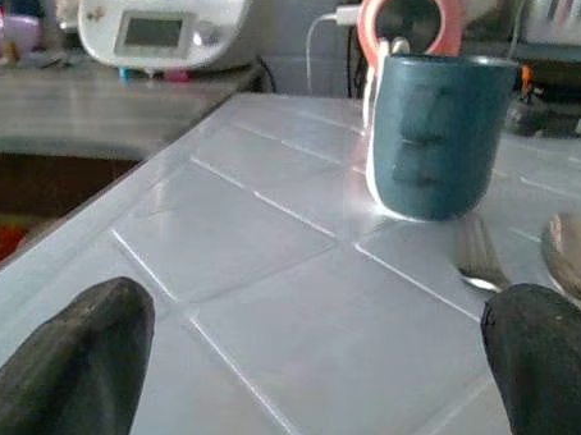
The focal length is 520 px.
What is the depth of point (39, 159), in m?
0.51
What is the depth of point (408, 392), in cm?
17.5
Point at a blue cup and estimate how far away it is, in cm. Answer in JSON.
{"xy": [439, 115], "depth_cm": 28.5}
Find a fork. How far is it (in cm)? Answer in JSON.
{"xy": [476, 257], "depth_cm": 27.5}
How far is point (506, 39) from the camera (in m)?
0.72
